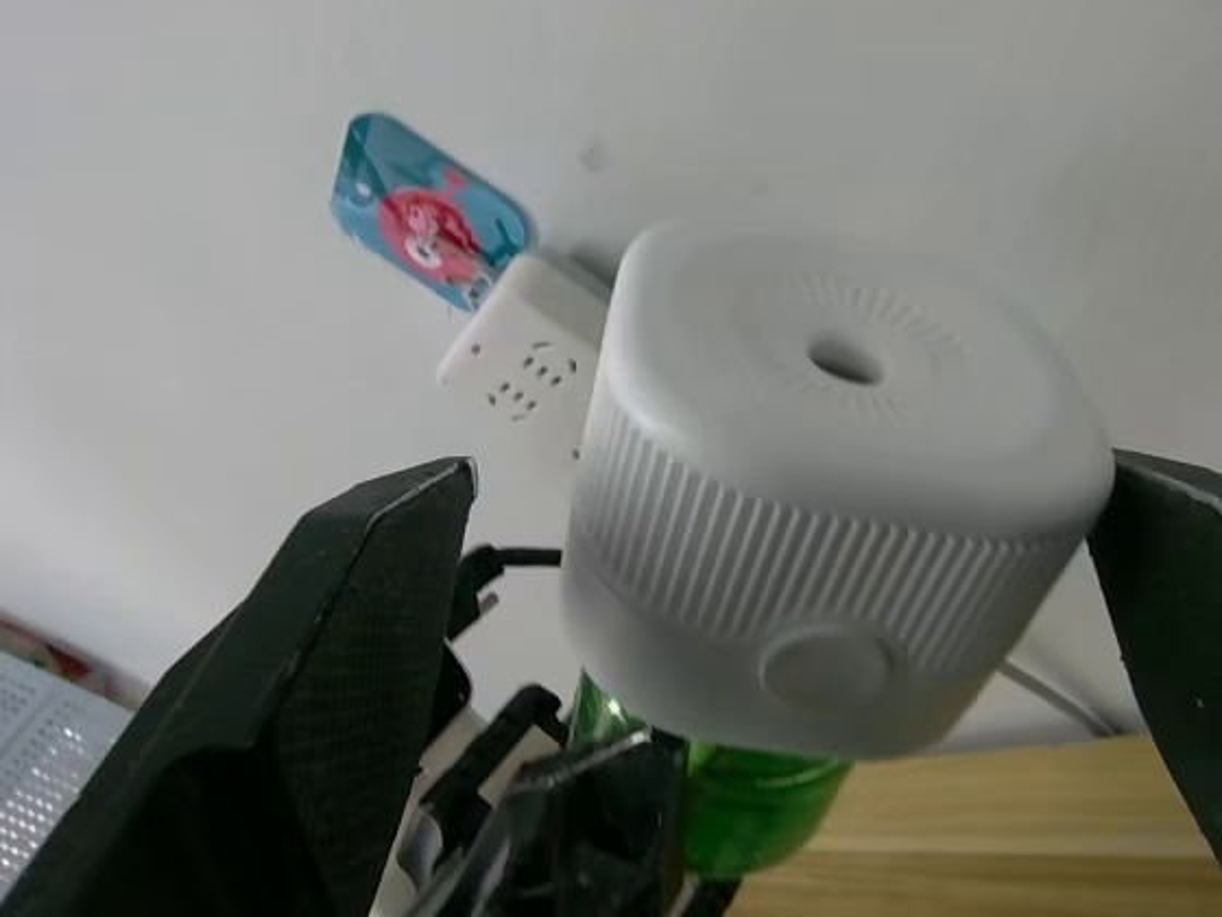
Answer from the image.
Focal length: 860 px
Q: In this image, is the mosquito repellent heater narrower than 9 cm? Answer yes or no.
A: Yes
